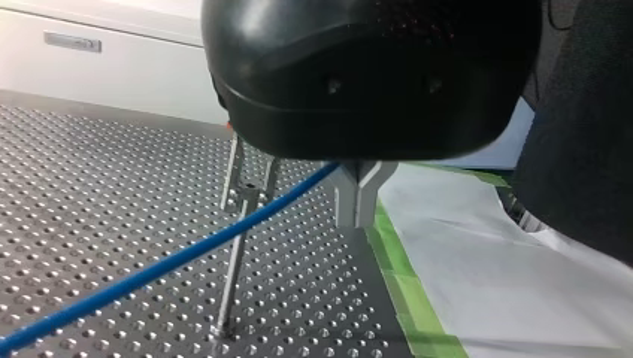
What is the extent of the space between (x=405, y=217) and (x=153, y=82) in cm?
78.2

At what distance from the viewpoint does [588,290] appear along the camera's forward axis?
564 mm

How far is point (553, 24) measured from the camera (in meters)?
1.032

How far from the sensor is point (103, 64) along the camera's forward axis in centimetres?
107.5

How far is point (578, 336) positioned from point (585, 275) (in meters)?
0.183

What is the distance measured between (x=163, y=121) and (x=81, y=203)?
27.3 centimetres

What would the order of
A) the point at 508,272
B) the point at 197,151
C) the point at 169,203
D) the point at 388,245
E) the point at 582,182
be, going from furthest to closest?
1. the point at 582,182
2. the point at 197,151
3. the point at 508,272
4. the point at 388,245
5. the point at 169,203

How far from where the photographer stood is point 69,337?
303 mm

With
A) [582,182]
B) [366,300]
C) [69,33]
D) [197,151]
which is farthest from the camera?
[69,33]

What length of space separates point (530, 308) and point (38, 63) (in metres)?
1.126

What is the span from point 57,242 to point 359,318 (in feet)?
0.869

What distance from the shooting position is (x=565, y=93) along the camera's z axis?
2.380 feet

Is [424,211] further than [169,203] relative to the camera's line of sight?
Yes

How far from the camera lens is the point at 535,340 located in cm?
42.8

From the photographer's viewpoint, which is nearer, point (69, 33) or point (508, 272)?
point (508, 272)

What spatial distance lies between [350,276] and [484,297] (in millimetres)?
152

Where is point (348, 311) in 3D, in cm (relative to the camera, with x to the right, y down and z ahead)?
(2.4, 10.3, 39.6)

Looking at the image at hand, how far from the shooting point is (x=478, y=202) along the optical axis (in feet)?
2.474

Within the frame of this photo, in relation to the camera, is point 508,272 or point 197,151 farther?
point 197,151

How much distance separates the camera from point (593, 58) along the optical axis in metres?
0.675

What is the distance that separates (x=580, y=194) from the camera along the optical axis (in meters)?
0.684

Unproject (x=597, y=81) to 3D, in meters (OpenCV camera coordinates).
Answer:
(0.402, -0.163, 0.661)

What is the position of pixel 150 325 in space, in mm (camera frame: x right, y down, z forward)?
(-124, 96, 329)
